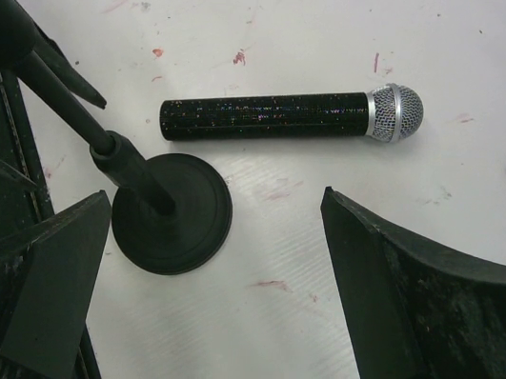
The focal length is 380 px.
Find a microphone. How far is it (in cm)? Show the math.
Location: (385, 114)
Endpoints: (160, 113), (422, 113)
Size in the image = 422 − 160 = 262 px
Real size ≈ 22.6 cm
Depth = focal length × real size / size in the image = 380 × 22.6 / 262 = 32.8 cm
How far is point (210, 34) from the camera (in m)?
0.420
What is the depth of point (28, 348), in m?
0.089
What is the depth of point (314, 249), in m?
0.317
